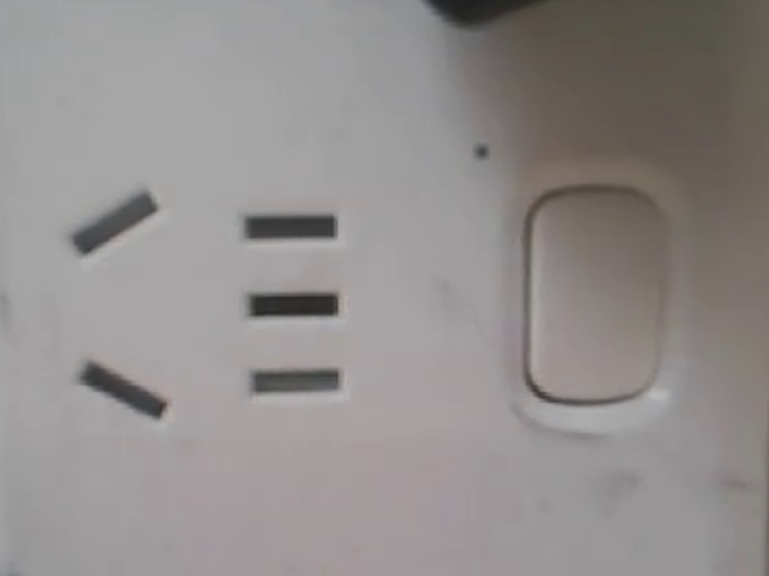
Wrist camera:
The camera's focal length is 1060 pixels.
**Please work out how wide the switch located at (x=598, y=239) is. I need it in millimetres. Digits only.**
11

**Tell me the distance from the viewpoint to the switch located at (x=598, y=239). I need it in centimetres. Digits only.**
8.0

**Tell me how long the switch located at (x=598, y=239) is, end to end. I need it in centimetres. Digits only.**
1.6

